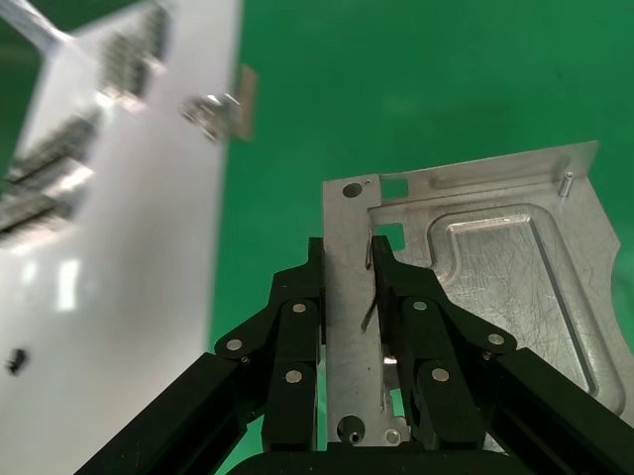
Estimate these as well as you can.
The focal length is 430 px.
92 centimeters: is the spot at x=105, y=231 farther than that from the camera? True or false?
false

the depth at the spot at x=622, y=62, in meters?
That's 0.262 meters.

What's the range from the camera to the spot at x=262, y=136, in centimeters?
Somewhere near 35.0 centimeters.

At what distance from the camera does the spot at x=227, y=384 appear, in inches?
I'd say 3.9 inches.

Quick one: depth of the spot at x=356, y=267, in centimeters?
Approximately 15.9 centimeters.

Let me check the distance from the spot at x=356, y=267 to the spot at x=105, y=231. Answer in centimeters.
I'd say 50.9 centimeters.

